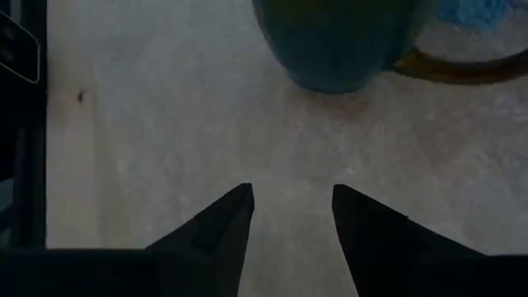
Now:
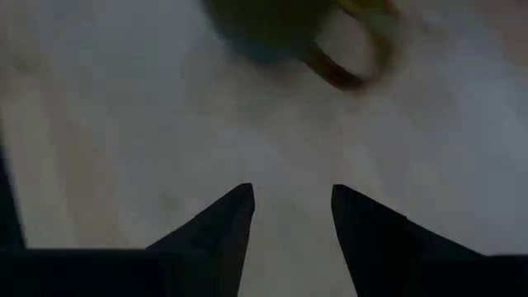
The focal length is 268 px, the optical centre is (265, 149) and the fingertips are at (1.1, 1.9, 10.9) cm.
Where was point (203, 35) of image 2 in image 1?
[264, 67]
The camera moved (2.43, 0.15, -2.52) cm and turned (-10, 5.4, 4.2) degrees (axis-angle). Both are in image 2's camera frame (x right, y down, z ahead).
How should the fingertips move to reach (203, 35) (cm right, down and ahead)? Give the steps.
Same point in image 1: (264, 67)
Lens distortion: small
Corrected for the turn = (264, 67) rotated by (10, -5.4, -4.2) degrees = (229, 13)
Disparity in x = 229 − 203 = 26 px
Pixels from centre = 229 − 265 = -36 px
Depth = (focal length × move right − pixels from centre × move ahead) / disparity = (268 × 2.43 − (-36) × (-2.52)) / 26 = (651.24 − 90.72) / 26 = 560.52 / 26 = 21.6 cm
Right of the camera ≈ -5.0 cm
Down from the camera ≈ -9.3 cm
From the fingertips = (right, down, depth) − fingertips = (-5.0, -9.3, 21.6) − (1.1, 1.9, 10.9) = (-6.1, -11.2, 10.7) cm
Would the fingertips close on that exact spot? no
